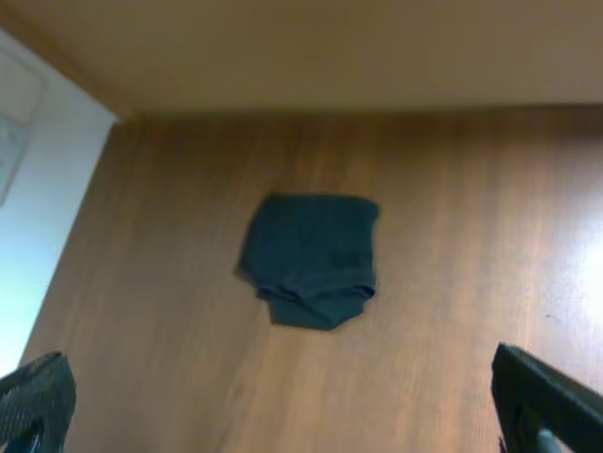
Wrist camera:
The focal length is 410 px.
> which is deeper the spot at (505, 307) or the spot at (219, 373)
Farther: the spot at (219, 373)
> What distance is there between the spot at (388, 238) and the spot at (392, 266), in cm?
Around 3.3 centimeters, point to point.
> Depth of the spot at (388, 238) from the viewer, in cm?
Maybe 48.1 centimeters.
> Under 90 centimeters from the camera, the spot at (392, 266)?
yes
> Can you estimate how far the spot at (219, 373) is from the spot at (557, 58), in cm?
Just about 49.5 centimeters.
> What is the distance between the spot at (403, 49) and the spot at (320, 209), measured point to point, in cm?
I get 19.3 centimeters.
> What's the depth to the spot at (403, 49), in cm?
43.9 centimeters.
